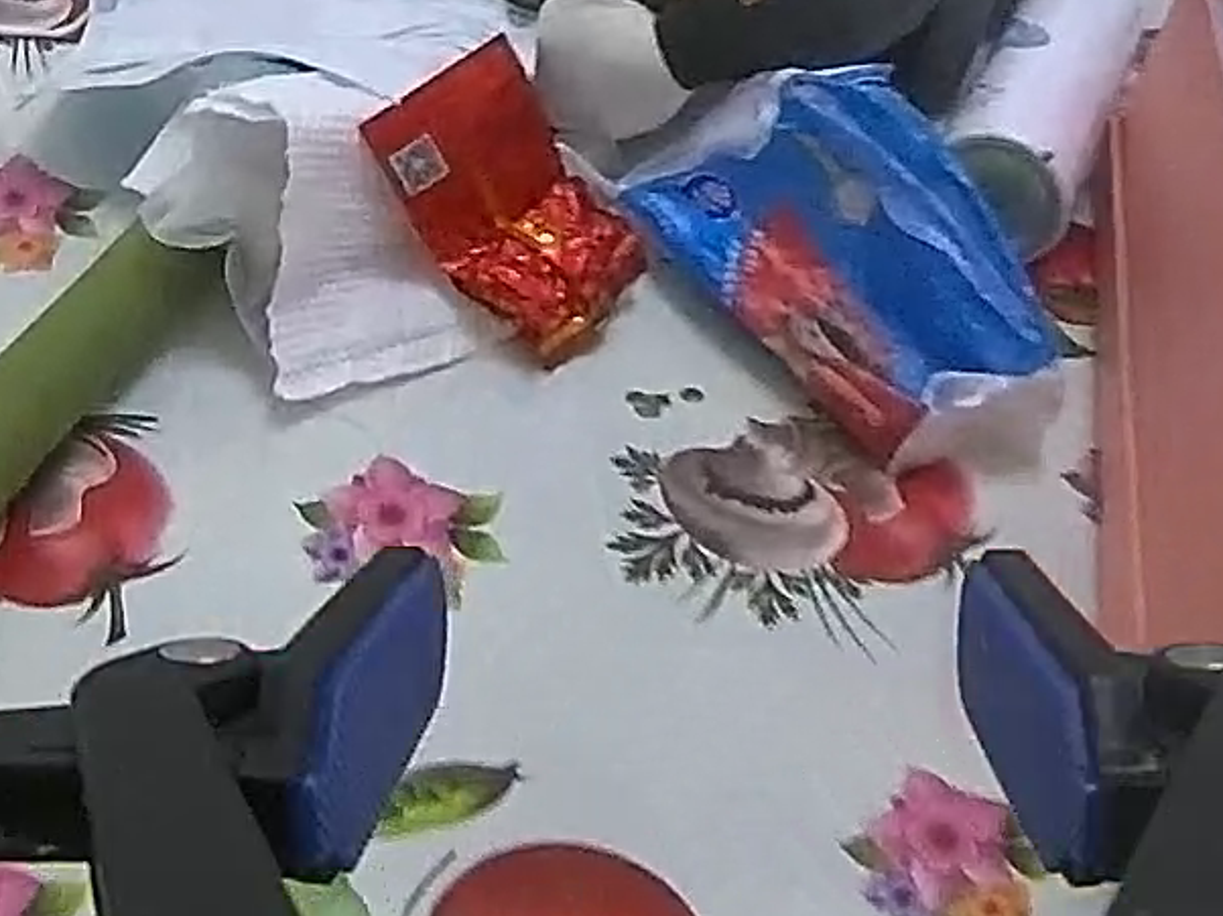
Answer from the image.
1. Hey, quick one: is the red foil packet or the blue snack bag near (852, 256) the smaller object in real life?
red foil packet
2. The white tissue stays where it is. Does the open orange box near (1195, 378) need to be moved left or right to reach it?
left
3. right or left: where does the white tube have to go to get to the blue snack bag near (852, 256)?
left
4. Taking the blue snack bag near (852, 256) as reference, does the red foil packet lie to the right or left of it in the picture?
left
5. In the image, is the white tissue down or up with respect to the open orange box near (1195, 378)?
up
